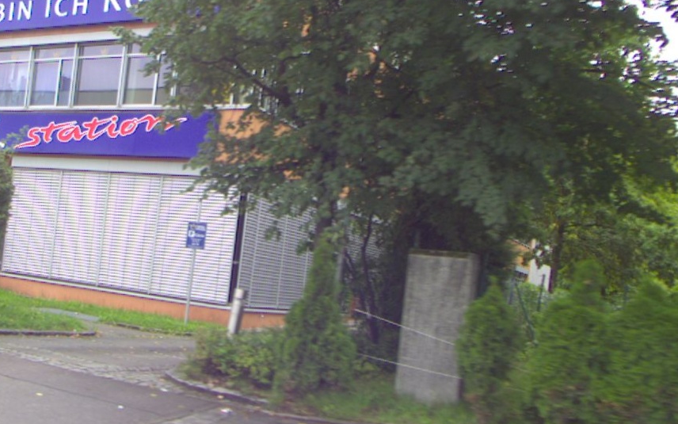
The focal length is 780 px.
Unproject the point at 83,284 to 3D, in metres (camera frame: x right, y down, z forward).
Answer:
(-6.28, 1.69, 18.45)

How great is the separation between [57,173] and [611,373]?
52.5ft

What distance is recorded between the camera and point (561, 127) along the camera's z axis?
9.07m

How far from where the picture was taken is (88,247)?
18.5 metres

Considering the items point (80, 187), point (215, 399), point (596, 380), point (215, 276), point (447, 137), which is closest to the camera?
point (596, 380)

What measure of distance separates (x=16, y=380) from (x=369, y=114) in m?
4.30

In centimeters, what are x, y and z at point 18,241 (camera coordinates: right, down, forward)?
(-837, 68, 1945)

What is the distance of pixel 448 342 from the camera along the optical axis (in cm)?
739

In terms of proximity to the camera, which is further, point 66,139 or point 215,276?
point 66,139

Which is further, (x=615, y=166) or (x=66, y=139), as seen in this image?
(x=66, y=139)

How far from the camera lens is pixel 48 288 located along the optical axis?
61.4 ft

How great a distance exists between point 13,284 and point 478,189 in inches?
606

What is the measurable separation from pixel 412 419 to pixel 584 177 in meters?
3.89

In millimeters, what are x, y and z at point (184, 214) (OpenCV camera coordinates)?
(-3506, 32, 17488)

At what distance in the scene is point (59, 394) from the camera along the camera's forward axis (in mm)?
6613

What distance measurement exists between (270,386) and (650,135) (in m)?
4.88

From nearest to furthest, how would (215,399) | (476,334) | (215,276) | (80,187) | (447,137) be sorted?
(476,334)
(215,399)
(447,137)
(215,276)
(80,187)

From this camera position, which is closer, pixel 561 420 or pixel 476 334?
pixel 561 420

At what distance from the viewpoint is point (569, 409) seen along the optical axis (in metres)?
6.08

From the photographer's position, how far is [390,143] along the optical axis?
797 centimetres

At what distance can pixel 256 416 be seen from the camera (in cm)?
672

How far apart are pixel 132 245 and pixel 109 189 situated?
154 cm

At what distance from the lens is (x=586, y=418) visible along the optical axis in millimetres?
6102
